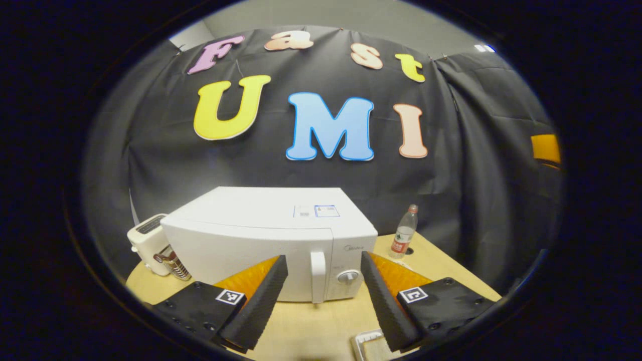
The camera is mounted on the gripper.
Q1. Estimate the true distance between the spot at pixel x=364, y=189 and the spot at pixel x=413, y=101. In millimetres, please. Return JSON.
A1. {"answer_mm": 589}

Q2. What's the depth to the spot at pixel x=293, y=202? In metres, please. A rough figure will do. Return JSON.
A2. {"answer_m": 0.38}

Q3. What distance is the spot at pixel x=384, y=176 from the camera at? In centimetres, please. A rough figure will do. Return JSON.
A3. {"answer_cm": 66}

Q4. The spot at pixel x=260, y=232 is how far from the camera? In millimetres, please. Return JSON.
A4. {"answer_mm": 236}

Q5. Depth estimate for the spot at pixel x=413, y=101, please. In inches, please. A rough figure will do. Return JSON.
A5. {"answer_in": 25}

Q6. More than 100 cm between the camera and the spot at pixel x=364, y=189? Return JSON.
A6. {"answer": false}

